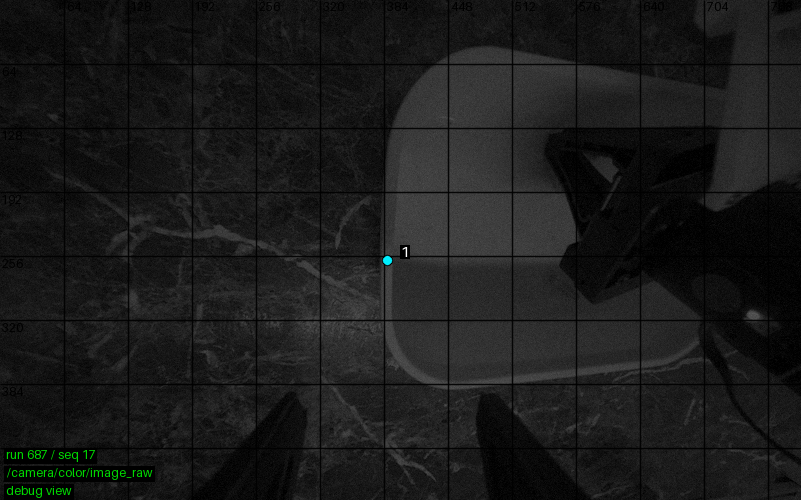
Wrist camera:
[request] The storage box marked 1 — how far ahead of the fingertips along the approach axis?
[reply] About 53 millimetres.
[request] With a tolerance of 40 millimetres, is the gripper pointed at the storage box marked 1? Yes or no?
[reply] Yes.
